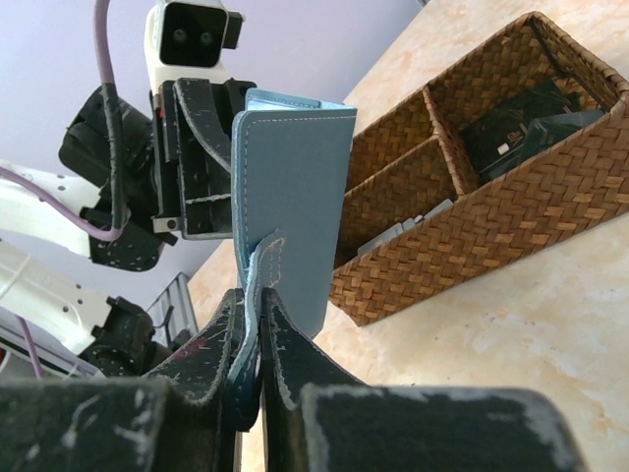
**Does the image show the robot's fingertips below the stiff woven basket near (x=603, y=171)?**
yes

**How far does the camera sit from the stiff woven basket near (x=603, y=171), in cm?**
26.5 centimeters

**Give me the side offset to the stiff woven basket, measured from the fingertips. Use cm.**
right 21.7 centimeters

